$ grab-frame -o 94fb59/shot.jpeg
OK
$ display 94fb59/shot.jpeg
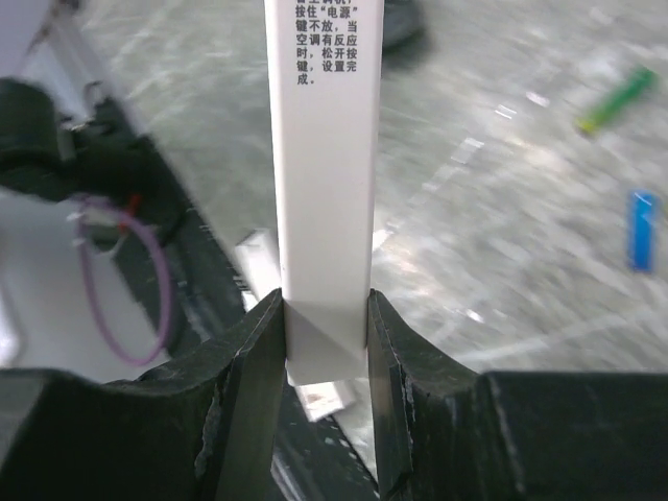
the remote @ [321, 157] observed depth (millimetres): 109
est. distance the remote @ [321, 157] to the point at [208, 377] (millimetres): 63
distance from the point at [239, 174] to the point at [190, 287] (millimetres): 119
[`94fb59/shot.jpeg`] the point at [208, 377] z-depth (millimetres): 72
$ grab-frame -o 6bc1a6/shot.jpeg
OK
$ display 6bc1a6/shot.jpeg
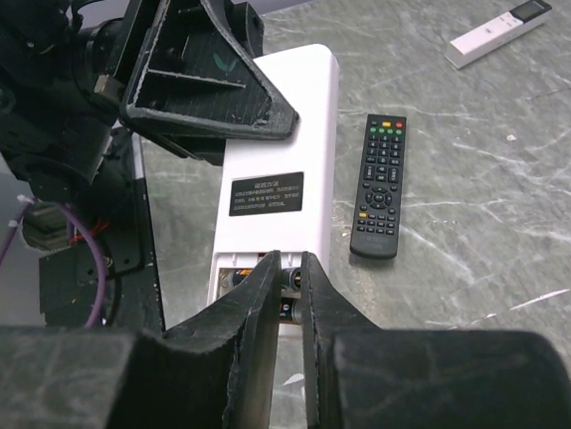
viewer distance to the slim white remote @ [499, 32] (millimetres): 492
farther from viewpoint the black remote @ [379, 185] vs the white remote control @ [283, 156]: black remote
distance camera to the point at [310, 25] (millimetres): 572
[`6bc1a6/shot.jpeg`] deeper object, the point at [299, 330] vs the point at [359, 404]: point at [299, 330]
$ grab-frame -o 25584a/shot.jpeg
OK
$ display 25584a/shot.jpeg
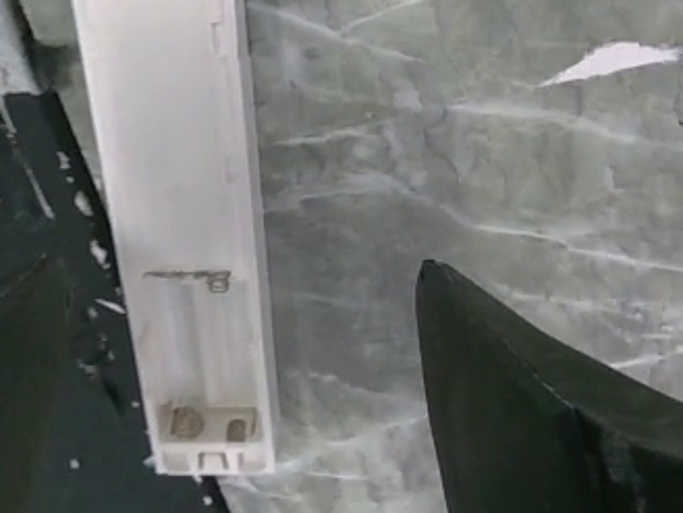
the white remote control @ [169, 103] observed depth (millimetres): 162
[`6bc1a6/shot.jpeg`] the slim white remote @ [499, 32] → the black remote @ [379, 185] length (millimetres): 282
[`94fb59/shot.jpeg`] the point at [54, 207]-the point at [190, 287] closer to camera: point at [190, 287]
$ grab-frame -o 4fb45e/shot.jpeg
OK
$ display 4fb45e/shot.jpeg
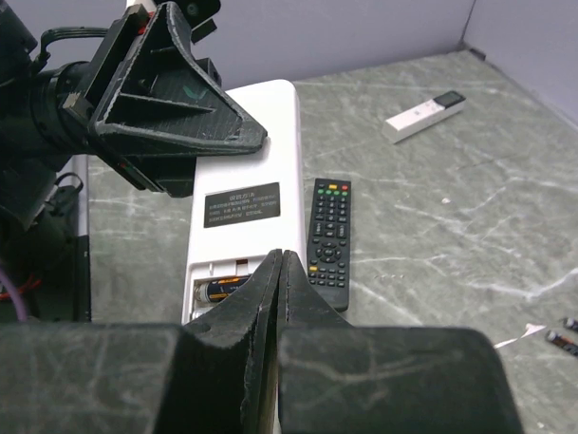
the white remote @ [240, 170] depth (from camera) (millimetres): 177
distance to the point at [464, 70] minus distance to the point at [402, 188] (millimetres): 187
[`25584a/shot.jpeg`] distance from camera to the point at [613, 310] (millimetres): 204
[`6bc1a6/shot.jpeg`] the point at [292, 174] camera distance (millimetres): 168
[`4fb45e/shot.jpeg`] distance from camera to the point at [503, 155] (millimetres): 533
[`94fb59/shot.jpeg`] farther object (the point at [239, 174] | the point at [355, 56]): point at [239, 174]
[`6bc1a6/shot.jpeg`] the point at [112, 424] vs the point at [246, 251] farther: point at [246, 251]
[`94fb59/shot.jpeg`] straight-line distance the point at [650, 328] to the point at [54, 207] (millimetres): 622
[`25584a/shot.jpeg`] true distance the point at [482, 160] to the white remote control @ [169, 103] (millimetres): 69
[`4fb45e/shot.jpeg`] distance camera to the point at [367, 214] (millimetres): 464
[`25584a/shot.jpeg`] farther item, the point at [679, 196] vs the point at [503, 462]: point at [679, 196]
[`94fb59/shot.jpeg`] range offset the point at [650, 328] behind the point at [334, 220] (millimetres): 105
